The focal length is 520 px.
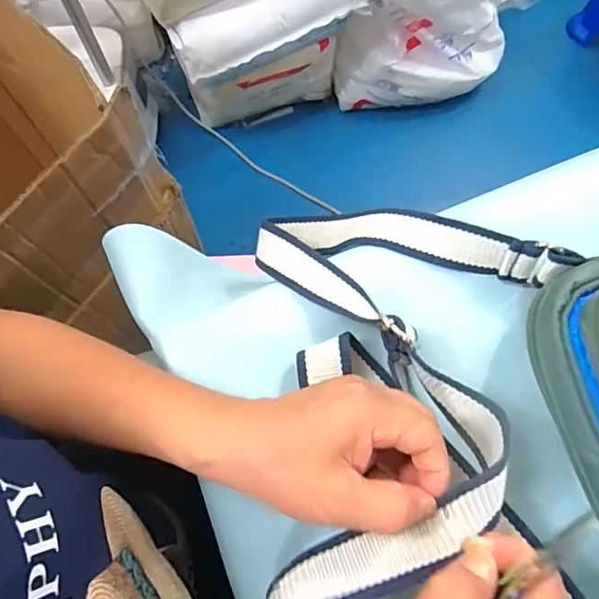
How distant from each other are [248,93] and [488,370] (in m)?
0.963

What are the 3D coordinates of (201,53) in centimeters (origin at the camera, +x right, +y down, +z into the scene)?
(-18.1, -45.4, 91.4)

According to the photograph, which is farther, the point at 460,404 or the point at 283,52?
the point at 283,52

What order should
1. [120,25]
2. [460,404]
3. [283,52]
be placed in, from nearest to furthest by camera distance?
[460,404], [283,52], [120,25]

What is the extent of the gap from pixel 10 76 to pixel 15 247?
439 millimetres

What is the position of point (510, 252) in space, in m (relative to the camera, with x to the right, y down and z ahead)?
(0.130, -0.031, 0.332)

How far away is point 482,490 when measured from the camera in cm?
26.9

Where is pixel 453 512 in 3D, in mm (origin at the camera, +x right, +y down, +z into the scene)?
(72, 99, 264)

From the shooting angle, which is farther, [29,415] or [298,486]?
[29,415]

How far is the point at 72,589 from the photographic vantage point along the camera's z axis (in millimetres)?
227

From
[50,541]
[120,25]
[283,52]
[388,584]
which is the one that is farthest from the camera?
[120,25]

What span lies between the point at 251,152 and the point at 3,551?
3.799ft

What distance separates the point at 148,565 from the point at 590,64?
146.4cm

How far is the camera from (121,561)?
0.256 metres

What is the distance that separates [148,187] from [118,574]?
42.6 cm

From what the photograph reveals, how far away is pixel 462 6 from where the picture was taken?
3.422ft

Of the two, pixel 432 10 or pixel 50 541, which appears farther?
pixel 432 10

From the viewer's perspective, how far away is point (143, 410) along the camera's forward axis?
0.906 ft

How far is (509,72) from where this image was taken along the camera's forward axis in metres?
1.370

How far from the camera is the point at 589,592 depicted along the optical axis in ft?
0.970

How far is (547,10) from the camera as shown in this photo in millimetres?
1284

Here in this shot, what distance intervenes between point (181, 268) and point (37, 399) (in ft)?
0.496

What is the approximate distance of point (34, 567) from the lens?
21.2cm
